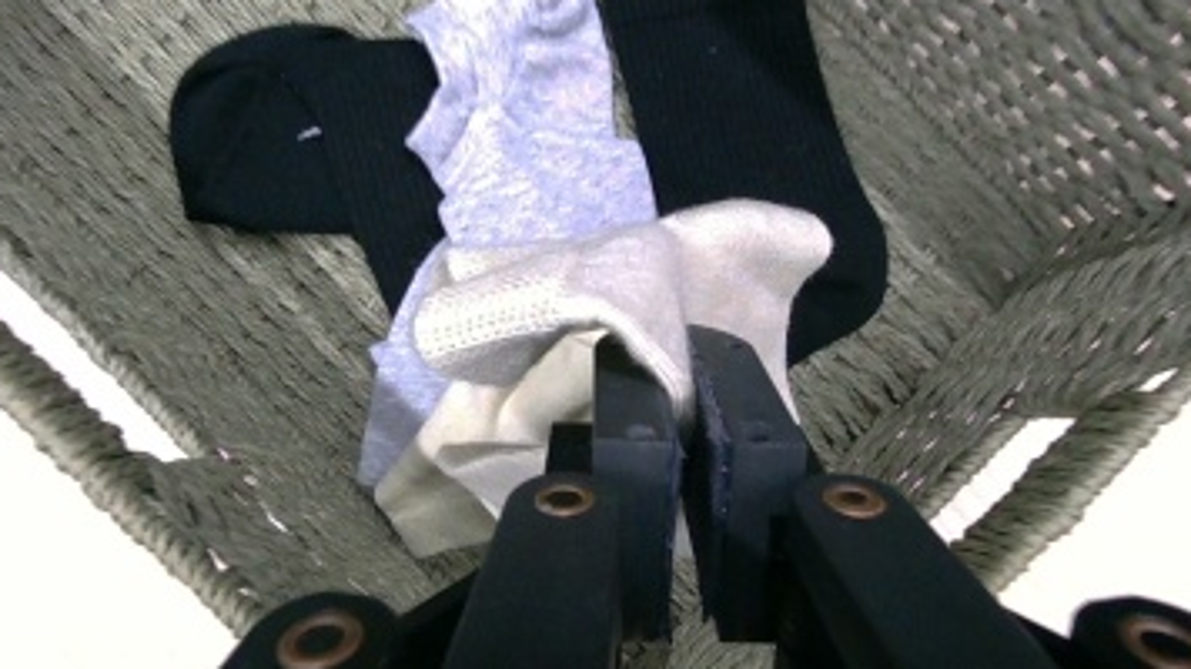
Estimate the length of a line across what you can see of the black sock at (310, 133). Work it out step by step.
Actual span ~ 9.6 cm
Endpoints: (185, 77), (439, 191)
Span in pixels = sqrt((439 - 185)**2 + (191 - 77)**2) = 278 px
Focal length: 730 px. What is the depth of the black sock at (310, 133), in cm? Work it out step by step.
Depth = focal length * actual span / span in pixels = 730 * 9.6 / 278 = 25.2 cm
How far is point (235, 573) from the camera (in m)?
0.153
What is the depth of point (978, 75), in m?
0.242
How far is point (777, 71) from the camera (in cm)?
26.7
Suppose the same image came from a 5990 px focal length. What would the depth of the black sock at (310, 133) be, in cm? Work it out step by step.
Depth = focal length * actual span / span in pixels = 5990 * 9.6 / 278 = 206.8 cm
